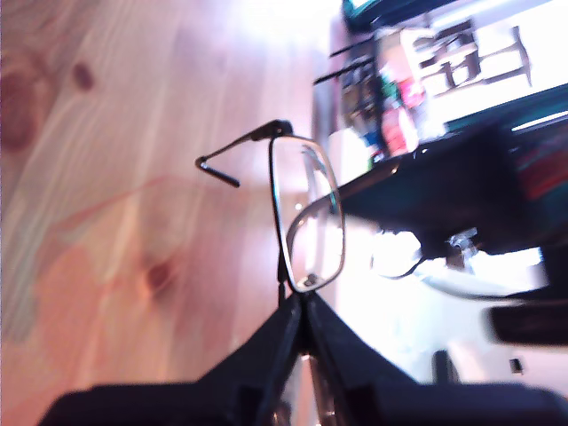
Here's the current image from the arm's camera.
Input: From this vantage point, how far off is the spot at (269, 238)? A rough figure will do.
Output: Roughly 306 millimetres
Input: From this vantage point, how far off is the spot at (532, 75)? A rough figure will do.
Output: Roughly 3318 millimetres
Input: From this vantage point, how far off is the spot at (488, 144)? A rough figure will do.
Output: Roughly 181 millimetres
Input: From this vantage point, how far off is the spot at (477, 173)? A rough figure will do.
Output: Roughly 182 millimetres
Input: From this vantage point, how far off is the spot at (437, 206)? A rough figure will do.
Output: Roughly 185 millimetres
Input: From this vantage point, how far off is the spot at (437, 80)? A rough figure will do.
Output: Roughly 3534 millimetres
Input: How far does the spot at (390, 304) lie from the point of view of this shot? A rough figure will do.
Output: Roughly 492 millimetres
